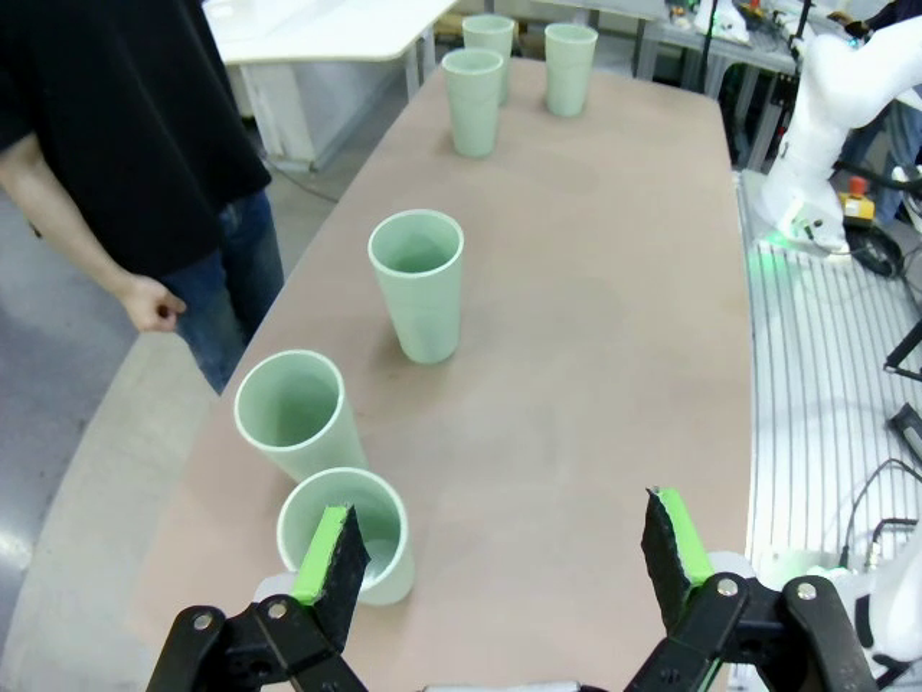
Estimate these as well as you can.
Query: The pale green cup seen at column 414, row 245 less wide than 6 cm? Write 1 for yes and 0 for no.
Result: 0
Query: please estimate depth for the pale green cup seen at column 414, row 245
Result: Approximately 51.8 cm.
